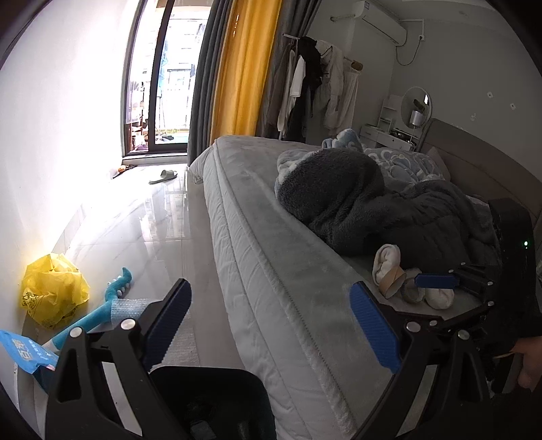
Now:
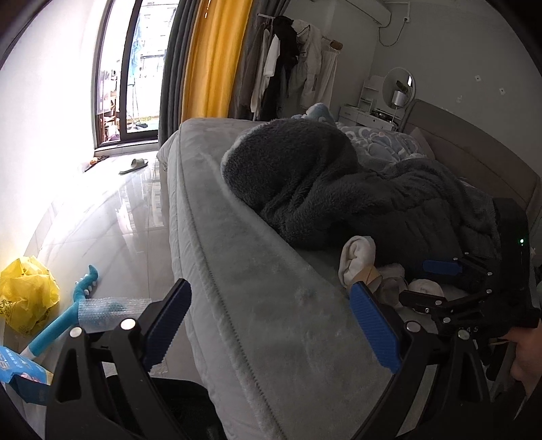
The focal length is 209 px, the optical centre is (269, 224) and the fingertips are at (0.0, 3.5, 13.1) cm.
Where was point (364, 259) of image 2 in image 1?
[393, 261]
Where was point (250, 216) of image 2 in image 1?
[300, 228]
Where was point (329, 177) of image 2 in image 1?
[366, 198]
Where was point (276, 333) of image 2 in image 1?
[331, 315]
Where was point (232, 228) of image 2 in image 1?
[288, 237]
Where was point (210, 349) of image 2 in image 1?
[273, 333]
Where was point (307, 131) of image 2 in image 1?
[348, 160]
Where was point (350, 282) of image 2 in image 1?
[380, 280]
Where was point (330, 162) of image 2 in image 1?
[365, 186]
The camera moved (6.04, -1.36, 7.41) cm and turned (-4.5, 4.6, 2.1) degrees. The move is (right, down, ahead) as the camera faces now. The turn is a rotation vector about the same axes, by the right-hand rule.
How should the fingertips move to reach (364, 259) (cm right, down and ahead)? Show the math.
In image 1: (393, 261)
Lens distortion: too large to triangulate
Estimated depth: about 23.9 cm
Right of the camera: about 11.9 cm
Down from the camera: about 4.4 cm
Offset = (right, down, depth) - fingertips = (11.9, 4.4, 23.9) - (0.0, 3.5, 13.1) = (11.9, 0.9, 10.8) cm
Is that point where the fingertips would close? no
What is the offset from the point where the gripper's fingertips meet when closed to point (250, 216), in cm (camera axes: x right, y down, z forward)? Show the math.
In image 1: (300, 228)
Lens distortion: small
Corrected for the turn = (300, 228) rotated by (4.5, -4.6, -2.1) degrees = (283, 211)
Shift in x = 283 - 250 = 33 px
Pixels from centre = 283 - 269 = 14 px
Depth = (focal length * move right - pixels from centre * move ahead) / shift = (209 * 6.04 - 14 * 7.41) / 33 = (1262.36 - 103.74) / 33 = 1158.62 / 33 = 35.1 cm
Right of the camera = (x - centre x) * depth / focal length = (250 - 269) * 35.1 / 209 = -3.2 cm
Down from the camera = (y - centre y) * depth / focal length = (216 - 224) * 35.1 / 209 = -1.3 cm
Offset = (right, down, depth) - fingertips = (-3.2, -1.3, 35.1) - (0.0, 3.5, 13.1) = (-3.2, -4.8, 22.0) cm
Is that point where the fingertips would close? no
